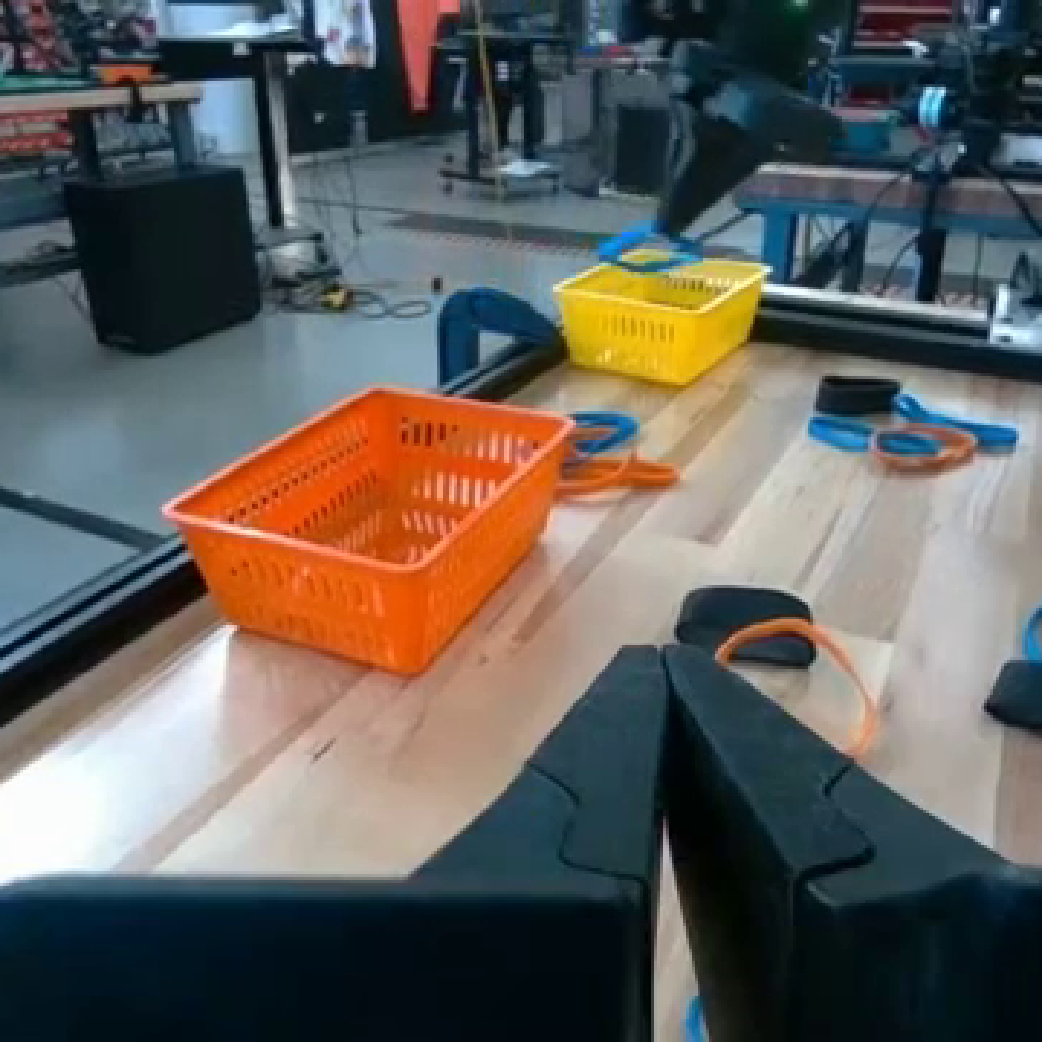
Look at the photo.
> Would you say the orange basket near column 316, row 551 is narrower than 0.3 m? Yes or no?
yes
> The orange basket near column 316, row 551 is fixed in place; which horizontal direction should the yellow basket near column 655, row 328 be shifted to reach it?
left
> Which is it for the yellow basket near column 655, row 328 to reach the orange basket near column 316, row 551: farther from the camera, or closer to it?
closer
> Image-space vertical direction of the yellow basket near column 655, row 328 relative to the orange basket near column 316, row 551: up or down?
up
